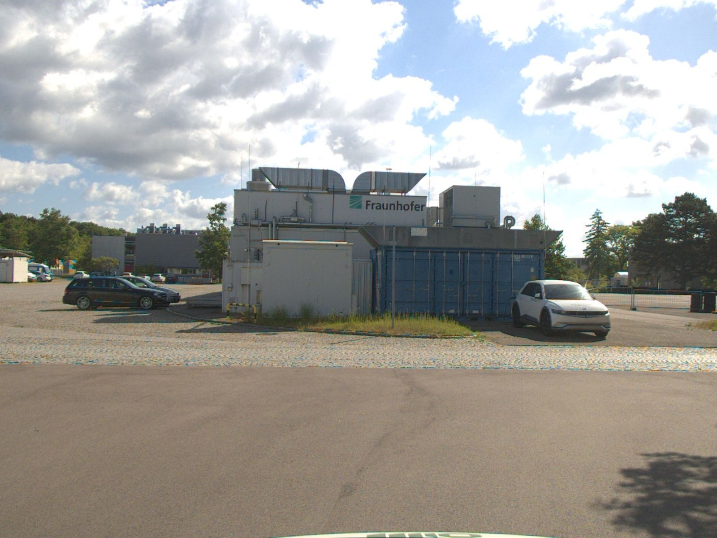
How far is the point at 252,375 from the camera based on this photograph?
11396 mm

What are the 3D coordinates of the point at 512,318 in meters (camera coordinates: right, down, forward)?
(5.67, 1.74, 26.44)

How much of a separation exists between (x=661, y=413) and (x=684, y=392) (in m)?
2.26

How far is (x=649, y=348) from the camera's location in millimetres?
18647

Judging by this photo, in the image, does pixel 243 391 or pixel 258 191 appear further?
pixel 258 191

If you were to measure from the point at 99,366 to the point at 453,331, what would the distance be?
37.0ft

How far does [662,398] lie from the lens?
981 centimetres

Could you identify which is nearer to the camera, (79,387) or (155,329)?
(79,387)

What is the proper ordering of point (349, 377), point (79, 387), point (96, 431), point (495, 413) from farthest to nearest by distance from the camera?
point (349, 377)
point (79, 387)
point (495, 413)
point (96, 431)

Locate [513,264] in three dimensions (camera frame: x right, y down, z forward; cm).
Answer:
(570, -16, 2645)

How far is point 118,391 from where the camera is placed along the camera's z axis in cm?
951

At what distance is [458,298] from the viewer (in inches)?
1034

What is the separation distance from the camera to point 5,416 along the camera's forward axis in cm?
777

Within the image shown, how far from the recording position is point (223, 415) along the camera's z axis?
789 centimetres

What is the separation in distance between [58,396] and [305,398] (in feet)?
10.0

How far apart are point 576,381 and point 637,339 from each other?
10.2 m

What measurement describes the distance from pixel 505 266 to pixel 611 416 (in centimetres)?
1836

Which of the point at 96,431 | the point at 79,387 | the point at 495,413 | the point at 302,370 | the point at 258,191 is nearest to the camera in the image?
the point at 96,431

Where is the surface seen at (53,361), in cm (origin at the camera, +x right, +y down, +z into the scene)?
(-543, 157, 1313)

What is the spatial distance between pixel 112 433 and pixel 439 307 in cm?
2002

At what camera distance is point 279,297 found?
82.6ft

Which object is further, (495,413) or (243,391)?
(243,391)

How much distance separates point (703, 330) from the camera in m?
24.3
